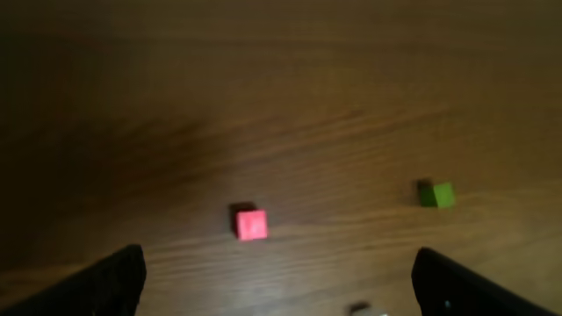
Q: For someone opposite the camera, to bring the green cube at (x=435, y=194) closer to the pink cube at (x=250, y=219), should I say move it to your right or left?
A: Right.
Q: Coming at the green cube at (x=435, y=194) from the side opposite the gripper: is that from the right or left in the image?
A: Right.
